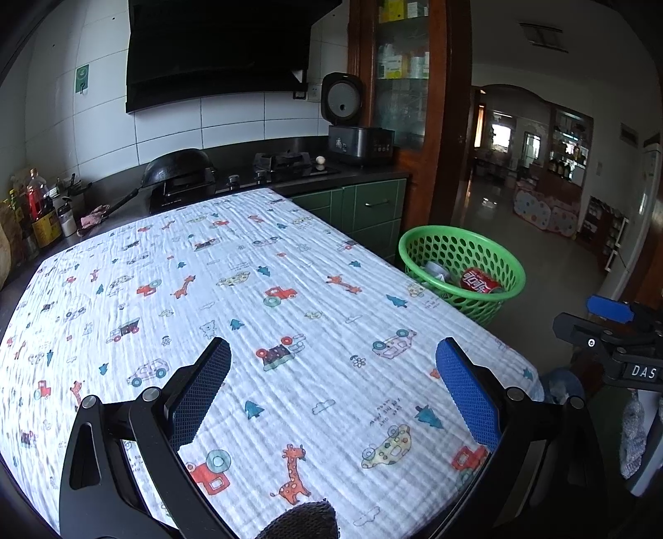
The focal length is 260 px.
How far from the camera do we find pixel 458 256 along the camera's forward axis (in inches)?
22.65

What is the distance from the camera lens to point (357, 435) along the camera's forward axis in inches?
6.75

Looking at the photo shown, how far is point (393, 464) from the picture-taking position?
0.15 m

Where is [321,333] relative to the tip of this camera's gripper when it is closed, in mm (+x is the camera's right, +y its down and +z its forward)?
(-13, 35, 135)

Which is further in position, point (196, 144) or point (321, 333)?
point (196, 144)

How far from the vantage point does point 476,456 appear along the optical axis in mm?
143

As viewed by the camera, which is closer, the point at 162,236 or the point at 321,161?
the point at 162,236

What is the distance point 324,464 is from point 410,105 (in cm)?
139.4

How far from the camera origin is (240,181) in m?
0.86

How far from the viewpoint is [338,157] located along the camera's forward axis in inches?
45.68

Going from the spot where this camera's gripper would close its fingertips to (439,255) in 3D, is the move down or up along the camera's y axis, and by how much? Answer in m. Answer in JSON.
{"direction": "up", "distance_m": 0.066}

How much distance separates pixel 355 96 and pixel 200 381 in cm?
147.9

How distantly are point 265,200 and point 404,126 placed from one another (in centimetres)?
94.6

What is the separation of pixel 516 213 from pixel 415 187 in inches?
124.07

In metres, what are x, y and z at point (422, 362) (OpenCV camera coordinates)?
(0.088, 0.095, 0.234)

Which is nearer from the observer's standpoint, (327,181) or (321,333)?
(321,333)

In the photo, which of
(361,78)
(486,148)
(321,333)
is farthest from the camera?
(486,148)

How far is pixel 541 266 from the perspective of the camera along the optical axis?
6.301 feet

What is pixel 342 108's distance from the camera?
46.35 inches

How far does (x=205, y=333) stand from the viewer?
9.98 inches

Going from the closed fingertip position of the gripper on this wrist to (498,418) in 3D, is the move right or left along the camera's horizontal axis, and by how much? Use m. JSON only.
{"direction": "right", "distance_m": 0.049}

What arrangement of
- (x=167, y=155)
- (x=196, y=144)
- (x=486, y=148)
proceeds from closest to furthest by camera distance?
(x=167, y=155) < (x=196, y=144) < (x=486, y=148)

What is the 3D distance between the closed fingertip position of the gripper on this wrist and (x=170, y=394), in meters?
0.09

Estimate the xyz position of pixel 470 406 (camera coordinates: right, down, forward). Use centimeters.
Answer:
(4.8, 4.9, 7.1)

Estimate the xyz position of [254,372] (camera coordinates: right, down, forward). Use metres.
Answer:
(-0.075, 0.099, 0.219)

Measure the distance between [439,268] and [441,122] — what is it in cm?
80.2

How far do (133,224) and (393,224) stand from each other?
1.11 meters
